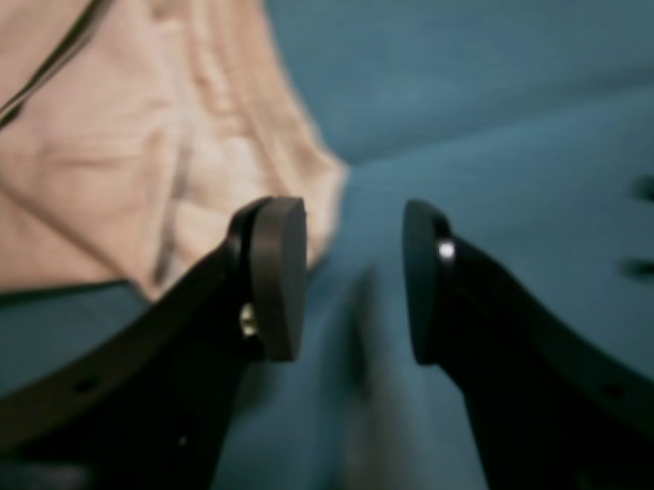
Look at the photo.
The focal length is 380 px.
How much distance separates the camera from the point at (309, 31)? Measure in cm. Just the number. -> 16.4
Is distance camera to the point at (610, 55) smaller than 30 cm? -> Yes.
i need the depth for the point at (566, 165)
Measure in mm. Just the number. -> 132
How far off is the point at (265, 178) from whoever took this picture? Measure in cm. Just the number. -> 16.7
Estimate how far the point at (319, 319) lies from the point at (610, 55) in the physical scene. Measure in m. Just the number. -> 0.146
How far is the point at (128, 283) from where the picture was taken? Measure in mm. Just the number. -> 188
